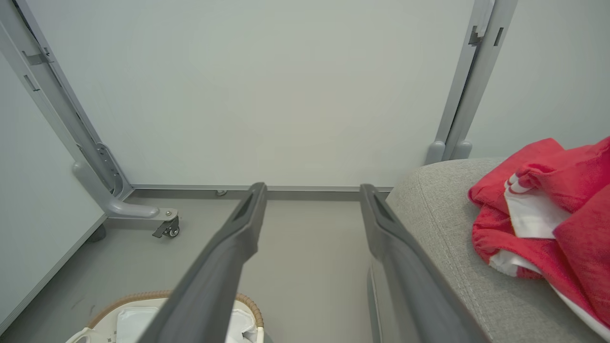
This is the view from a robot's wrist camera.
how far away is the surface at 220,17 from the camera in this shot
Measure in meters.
About 0.472 m.

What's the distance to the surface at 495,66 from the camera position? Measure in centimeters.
It's 48.9 cm away.

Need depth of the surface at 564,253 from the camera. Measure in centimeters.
The camera is 16.1 cm from the surface at 564,253.

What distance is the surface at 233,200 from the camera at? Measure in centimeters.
80.3 cm from the camera.

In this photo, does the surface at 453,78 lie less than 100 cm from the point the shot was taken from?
Yes

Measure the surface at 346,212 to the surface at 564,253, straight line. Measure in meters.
Best guess: 0.572 m.

